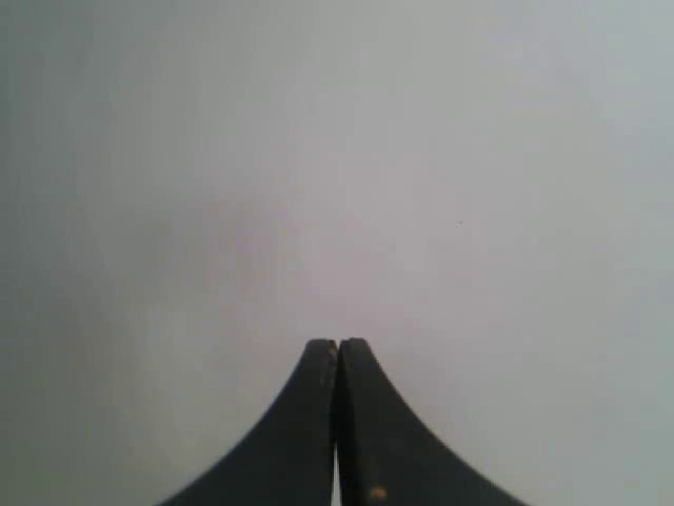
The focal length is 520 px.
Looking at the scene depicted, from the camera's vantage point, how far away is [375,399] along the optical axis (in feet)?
0.29

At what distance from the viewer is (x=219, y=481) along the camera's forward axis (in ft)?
0.21

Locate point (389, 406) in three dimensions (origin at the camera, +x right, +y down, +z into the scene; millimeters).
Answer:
(9, 29, 87)

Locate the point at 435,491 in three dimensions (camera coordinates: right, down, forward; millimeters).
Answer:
(12, 31, 63)

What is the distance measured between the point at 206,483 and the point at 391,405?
1.34 inches

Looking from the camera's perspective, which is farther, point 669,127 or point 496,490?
point 669,127

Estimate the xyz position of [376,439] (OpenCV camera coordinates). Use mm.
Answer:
(6, 30, 77)

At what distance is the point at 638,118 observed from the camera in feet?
0.95

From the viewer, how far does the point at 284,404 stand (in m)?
0.09

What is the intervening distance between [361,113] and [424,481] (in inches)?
9.42

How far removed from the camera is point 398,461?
71mm

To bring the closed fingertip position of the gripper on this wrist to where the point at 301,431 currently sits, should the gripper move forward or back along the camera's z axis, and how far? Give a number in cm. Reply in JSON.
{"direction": "back", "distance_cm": 4.2}

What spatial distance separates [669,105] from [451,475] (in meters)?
0.30

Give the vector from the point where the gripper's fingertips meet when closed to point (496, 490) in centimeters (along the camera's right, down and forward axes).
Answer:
(2.0, 0.0, -5.6)

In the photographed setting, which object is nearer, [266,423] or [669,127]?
[266,423]

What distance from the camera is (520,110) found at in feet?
0.95

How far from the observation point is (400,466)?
0.07 metres

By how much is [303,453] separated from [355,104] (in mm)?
236

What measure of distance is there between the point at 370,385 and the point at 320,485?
0.03 meters

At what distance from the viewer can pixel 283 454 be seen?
72 millimetres

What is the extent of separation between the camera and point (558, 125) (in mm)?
288

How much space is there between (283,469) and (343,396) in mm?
29

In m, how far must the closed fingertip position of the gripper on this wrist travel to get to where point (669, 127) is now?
0.27
